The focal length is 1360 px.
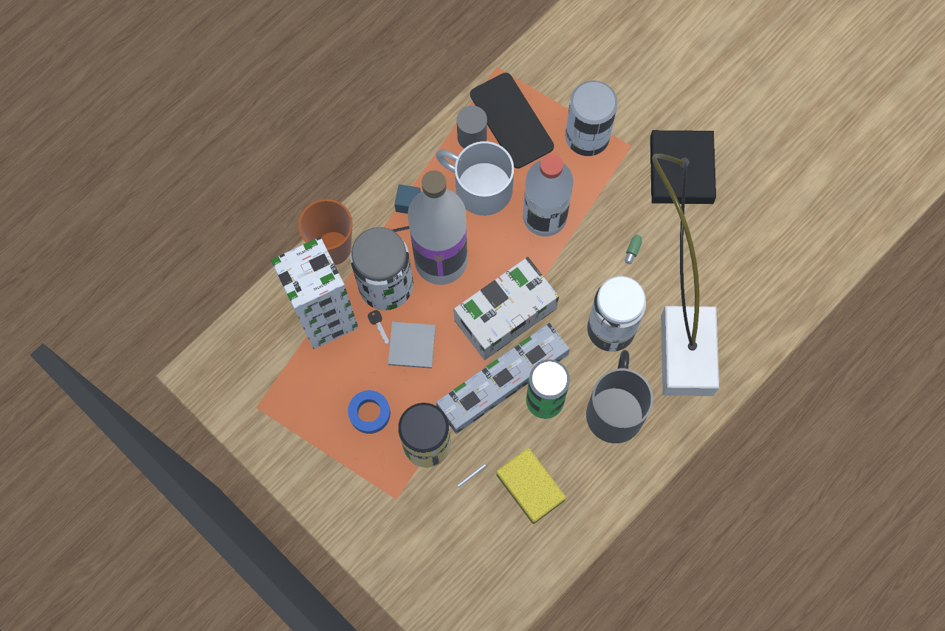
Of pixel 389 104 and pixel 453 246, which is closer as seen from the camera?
pixel 453 246

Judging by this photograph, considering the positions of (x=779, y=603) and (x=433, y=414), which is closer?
(x=433, y=414)

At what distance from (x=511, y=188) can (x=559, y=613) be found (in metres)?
0.98

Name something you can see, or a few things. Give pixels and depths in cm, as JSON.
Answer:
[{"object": "sponge", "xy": [531, 485], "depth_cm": 182.8}, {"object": "cup", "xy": [328, 227], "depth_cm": 193.7}]

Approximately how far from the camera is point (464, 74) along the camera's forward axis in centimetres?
286.7

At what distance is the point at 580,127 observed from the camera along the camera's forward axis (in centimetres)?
189.5

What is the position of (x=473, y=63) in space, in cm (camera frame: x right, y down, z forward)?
(0.2, -53.3, 287.4)

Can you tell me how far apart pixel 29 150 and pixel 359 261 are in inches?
51.98

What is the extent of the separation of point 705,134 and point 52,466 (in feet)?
4.76

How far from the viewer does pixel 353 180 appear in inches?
110.35

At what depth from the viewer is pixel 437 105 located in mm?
2848

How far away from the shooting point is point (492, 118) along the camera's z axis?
1995 millimetres

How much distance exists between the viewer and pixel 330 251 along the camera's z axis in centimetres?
185.7

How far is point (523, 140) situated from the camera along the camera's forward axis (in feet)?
6.51

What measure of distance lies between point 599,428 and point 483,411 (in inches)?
6.32

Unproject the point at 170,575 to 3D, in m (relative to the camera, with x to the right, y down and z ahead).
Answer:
(-0.575, 0.496, 2.583)

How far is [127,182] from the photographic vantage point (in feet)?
9.20

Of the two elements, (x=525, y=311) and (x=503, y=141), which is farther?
(x=503, y=141)
